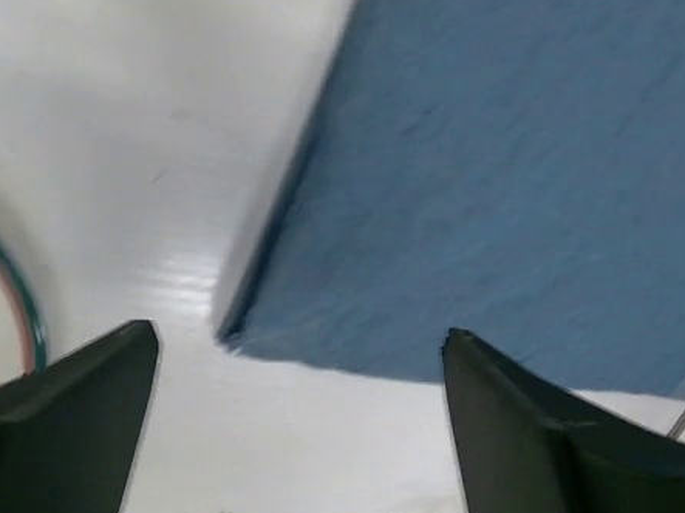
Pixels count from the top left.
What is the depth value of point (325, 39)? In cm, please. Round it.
25 cm from the camera.
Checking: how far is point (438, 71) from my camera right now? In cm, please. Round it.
Close to 27 cm.
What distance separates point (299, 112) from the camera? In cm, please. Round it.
It's about 26 cm away.
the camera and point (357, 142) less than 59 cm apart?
yes
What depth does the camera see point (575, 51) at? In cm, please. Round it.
Close to 30 cm.
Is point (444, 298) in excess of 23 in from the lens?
no
